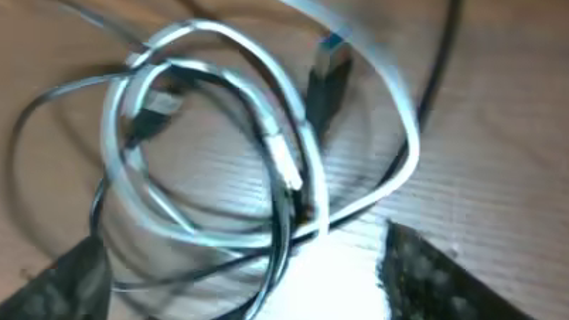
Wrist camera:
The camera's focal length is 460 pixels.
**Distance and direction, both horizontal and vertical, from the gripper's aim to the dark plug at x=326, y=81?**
right 0.038 metres, then up 0.003 metres

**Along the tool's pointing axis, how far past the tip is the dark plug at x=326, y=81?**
0.112 metres

